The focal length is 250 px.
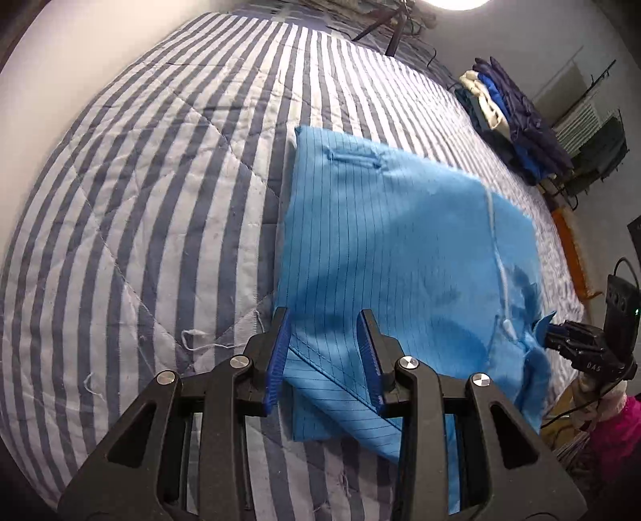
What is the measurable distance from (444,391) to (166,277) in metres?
0.15

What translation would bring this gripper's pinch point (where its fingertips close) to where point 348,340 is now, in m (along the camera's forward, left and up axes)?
(0.004, -0.017, -0.014)

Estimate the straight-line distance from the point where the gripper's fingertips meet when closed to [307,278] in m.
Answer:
0.02

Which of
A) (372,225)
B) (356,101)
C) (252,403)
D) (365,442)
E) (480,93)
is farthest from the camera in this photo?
(480,93)

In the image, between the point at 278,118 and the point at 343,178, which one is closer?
the point at 343,178

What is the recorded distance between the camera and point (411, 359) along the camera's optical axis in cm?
7.8

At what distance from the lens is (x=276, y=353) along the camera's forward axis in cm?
8.6

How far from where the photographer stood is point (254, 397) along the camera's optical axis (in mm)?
66

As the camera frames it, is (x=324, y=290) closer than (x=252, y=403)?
No

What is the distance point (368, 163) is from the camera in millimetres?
181

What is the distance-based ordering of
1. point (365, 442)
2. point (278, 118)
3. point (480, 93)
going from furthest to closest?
point (480, 93), point (278, 118), point (365, 442)

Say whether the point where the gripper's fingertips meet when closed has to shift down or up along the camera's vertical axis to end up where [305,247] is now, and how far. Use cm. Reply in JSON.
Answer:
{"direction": "up", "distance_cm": 3.8}

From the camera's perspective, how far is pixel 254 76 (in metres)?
0.24

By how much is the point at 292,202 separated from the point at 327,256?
0.04m

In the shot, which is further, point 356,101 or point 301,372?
point 356,101

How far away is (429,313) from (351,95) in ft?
0.96

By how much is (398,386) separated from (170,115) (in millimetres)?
263

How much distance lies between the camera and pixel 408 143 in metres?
0.28

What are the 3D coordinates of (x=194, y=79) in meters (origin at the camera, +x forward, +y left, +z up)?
(0.208, 0.145, 0.203)

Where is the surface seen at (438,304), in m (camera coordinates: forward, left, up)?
(0.159, -0.085, -0.036)

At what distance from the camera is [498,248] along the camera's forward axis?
0.19 meters

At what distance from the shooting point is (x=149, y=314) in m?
0.11

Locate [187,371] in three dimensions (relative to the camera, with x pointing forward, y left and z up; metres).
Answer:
(0.109, 0.071, -0.063)

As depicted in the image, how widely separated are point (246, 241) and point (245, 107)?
0.497ft

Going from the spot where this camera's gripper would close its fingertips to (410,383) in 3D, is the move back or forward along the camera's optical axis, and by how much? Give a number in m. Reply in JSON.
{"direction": "back", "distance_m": 0.062}

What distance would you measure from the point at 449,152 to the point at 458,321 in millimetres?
282

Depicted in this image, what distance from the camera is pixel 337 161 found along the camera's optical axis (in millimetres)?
175
